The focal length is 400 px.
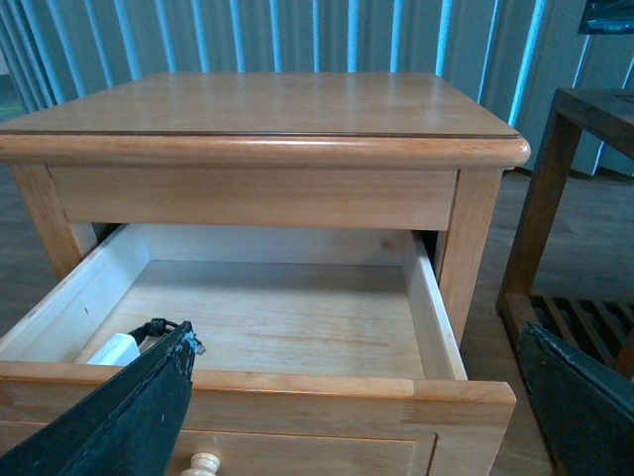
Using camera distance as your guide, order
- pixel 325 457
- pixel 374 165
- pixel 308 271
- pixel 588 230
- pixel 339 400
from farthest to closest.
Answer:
pixel 588 230, pixel 308 271, pixel 374 165, pixel 325 457, pixel 339 400

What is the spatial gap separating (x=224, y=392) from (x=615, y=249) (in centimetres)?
122.9

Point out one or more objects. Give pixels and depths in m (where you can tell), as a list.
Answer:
- pale round knob [200, 464]
- darker wooden stand [555, 198]: 0.695 m
- charger [117, 349]: 0.332 m
- drawer [431, 308]: 0.334 m

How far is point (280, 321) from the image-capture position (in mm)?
418

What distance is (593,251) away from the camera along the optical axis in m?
1.071

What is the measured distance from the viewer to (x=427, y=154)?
0.317 metres

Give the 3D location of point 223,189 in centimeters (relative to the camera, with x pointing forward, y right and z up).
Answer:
(35.5, -8.5, 4.8)

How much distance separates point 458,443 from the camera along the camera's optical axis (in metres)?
0.232

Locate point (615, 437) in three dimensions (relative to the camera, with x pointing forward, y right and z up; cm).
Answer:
(7.1, 5.4, -3.6)

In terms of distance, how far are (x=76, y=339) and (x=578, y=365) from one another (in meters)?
0.411

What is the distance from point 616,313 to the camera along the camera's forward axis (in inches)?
30.52

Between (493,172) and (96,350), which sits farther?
(96,350)

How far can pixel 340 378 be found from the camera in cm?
22.3

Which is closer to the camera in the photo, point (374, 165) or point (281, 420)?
point (281, 420)

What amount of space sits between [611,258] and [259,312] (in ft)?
3.435

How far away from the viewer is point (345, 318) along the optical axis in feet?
1.375

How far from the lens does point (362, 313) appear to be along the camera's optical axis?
0.426 m

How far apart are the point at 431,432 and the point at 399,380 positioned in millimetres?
39
